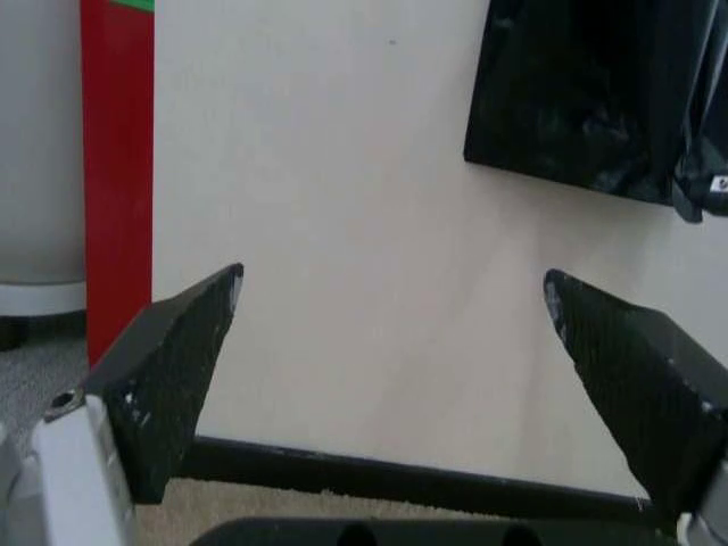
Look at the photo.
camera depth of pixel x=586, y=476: 59.2cm
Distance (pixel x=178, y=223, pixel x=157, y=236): 3.0cm
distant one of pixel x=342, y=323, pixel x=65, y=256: pixel x=65, y=256
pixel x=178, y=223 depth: 47.3cm
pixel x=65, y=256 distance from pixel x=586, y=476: 97.0cm
